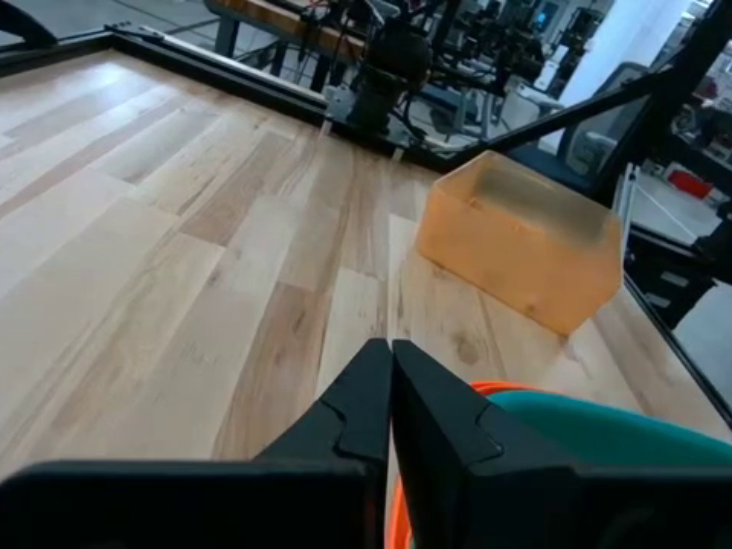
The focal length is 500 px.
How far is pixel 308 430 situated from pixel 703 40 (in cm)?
75.7

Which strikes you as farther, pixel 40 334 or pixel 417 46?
pixel 417 46

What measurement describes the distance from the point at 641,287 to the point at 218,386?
77.4 cm

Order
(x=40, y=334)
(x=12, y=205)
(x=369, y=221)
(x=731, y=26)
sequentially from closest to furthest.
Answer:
(x=40, y=334)
(x=12, y=205)
(x=369, y=221)
(x=731, y=26)

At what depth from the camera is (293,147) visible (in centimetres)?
59.4

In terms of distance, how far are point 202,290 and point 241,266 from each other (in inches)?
1.65

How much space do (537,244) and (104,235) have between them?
1.120ft

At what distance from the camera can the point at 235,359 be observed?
0.920 ft

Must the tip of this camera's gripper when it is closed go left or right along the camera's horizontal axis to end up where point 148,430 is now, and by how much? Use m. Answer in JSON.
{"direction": "left", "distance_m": 0.109}

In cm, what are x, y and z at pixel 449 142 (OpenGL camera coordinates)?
(13.0, 20.7, -78.1)

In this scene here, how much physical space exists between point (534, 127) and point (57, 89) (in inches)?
23.74

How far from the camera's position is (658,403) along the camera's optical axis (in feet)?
1.371

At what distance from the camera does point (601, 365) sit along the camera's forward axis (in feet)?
1.434

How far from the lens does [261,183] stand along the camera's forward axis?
0.475m

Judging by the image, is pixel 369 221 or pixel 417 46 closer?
pixel 369 221

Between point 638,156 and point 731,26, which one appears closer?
point 731,26

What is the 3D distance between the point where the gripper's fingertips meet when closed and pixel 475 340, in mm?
295

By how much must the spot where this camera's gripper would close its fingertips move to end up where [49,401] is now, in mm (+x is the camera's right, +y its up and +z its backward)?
(-153, -39, -112)

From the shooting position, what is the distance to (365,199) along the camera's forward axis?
1.789 feet

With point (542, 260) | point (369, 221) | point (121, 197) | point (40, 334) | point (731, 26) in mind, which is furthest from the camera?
point (731, 26)

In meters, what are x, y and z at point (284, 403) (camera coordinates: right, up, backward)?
(-0.045, -0.071, -0.269)

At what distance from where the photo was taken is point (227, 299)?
317 mm

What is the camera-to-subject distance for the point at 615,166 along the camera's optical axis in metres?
0.719

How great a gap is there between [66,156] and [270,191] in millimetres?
171

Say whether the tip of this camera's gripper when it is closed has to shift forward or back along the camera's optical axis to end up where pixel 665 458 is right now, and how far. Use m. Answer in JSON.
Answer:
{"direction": "forward", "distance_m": 0.081}

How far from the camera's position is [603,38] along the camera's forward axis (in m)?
3.504

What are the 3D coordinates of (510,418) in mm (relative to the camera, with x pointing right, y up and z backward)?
(21, -21, -72)
